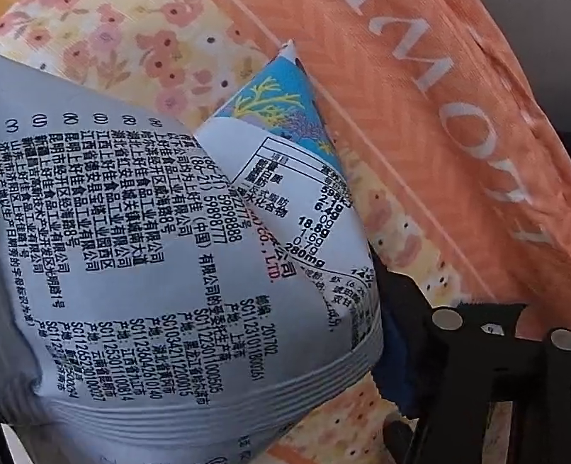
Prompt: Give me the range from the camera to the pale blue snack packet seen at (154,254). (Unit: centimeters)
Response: 7

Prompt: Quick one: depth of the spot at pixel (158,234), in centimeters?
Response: 7

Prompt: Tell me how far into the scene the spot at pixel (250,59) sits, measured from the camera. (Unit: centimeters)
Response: 13

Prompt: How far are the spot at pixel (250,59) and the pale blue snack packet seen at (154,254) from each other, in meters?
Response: 0.09

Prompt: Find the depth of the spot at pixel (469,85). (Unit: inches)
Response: 5

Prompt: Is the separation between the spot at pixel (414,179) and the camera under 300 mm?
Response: Yes.

